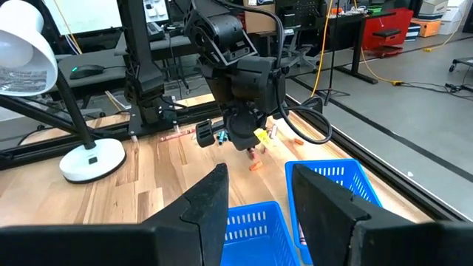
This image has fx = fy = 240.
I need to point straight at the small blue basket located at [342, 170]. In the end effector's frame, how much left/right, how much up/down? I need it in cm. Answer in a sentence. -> To center the small blue basket located at [342, 170] on the tool axis, the gripper moves 15.1 centimetres right and 13.5 centimetres down.
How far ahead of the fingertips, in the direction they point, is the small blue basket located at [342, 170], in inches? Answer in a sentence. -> Counting only the direction the gripper points, the small blue basket located at [342, 170] is ahead of the jaw tips by 9.5 inches.
